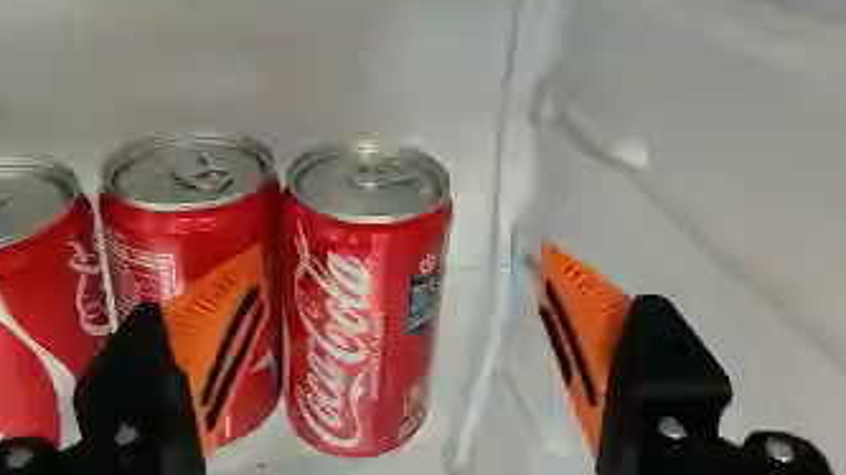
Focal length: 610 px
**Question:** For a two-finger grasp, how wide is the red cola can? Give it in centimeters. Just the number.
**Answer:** 5.1

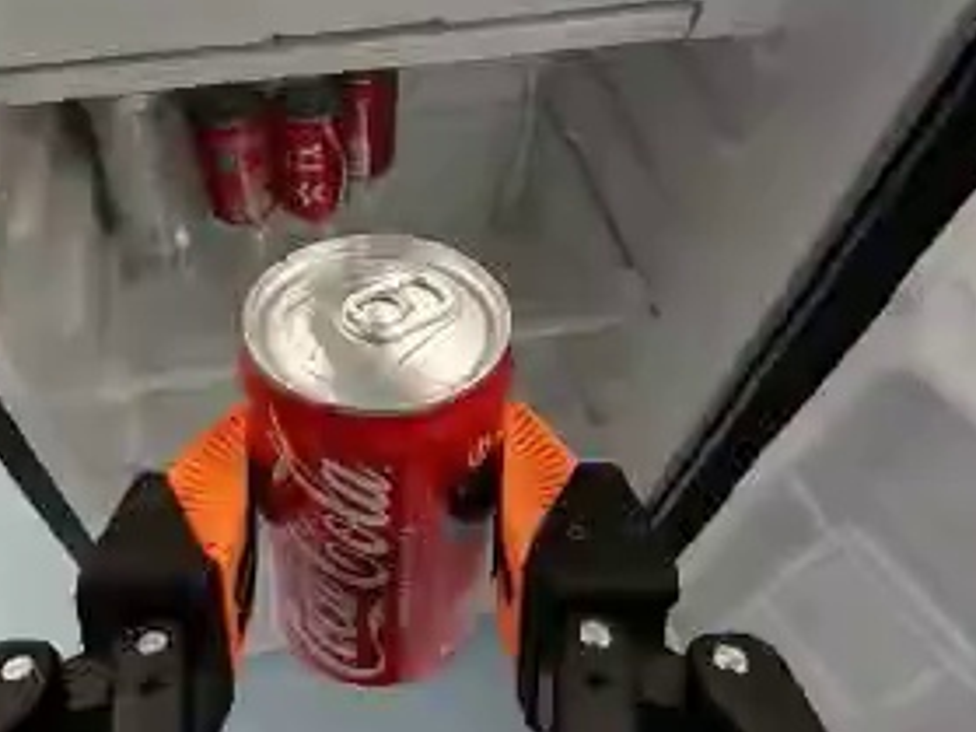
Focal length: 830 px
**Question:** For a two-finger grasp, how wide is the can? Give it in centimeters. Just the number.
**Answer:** 4.1

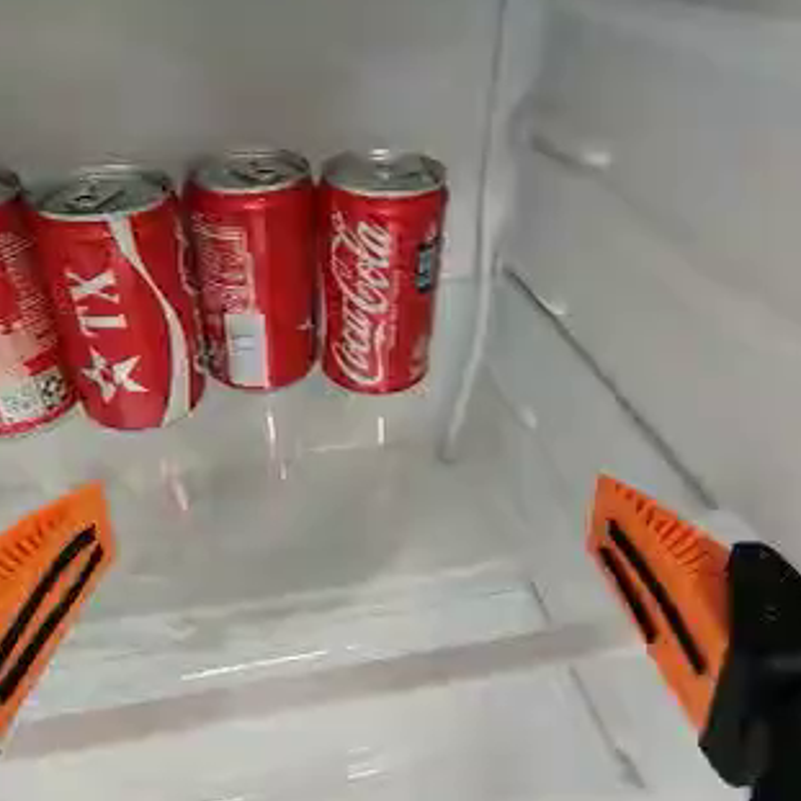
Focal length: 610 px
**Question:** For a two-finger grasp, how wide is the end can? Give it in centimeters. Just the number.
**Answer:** 5.2

